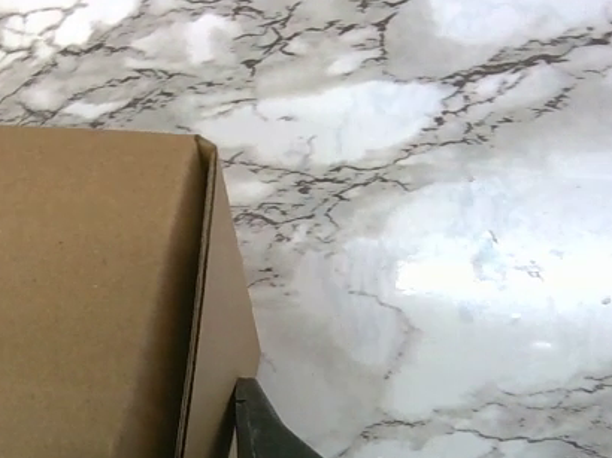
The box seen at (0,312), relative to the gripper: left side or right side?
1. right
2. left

2

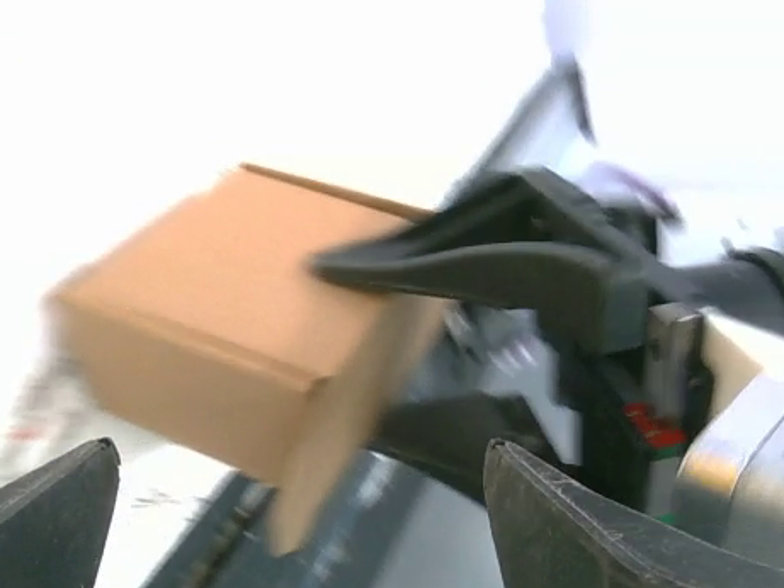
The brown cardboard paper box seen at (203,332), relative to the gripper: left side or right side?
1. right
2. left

2

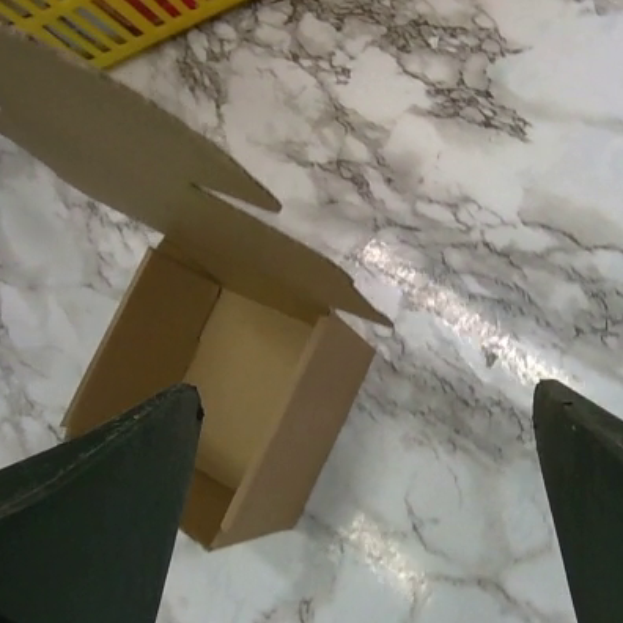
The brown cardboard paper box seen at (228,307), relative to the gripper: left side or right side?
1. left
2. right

1

